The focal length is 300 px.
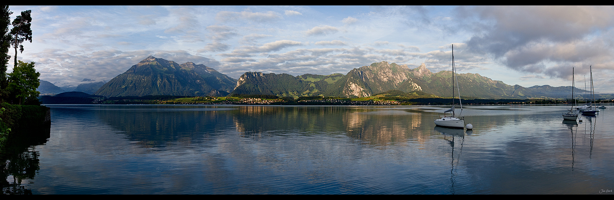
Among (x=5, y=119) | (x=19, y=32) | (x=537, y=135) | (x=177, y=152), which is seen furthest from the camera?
(x=19, y=32)

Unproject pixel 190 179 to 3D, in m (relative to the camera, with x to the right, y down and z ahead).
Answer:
(-6.52, 4.40, 16.52)

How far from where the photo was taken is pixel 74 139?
32750mm

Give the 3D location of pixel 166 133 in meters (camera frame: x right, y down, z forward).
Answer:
(-19.00, 4.50, 39.97)

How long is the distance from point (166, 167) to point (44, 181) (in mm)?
5965

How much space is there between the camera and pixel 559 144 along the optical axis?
30.6m

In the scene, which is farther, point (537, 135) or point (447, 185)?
point (537, 135)

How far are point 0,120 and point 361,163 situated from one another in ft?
72.3

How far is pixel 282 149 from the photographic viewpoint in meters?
26.9

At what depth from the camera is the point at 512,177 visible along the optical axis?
17453mm

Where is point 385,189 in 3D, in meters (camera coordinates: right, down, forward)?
(3.91, 4.46, 14.74)

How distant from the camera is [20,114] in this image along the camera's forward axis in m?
41.0

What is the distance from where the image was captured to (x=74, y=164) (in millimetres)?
20219

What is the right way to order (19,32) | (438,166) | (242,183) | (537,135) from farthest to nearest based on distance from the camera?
1. (19,32)
2. (537,135)
3. (438,166)
4. (242,183)

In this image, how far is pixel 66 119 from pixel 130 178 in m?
68.5

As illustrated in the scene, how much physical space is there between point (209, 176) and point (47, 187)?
7.71m

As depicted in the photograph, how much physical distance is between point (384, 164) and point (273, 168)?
25.1 ft

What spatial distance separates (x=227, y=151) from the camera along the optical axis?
25.5 meters

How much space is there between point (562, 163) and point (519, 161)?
2624mm

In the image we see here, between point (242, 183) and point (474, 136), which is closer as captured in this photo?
point (242, 183)

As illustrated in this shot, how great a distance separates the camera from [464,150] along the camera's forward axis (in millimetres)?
27312

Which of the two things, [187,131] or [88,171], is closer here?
[88,171]

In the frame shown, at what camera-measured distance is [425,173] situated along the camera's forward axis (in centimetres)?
1828
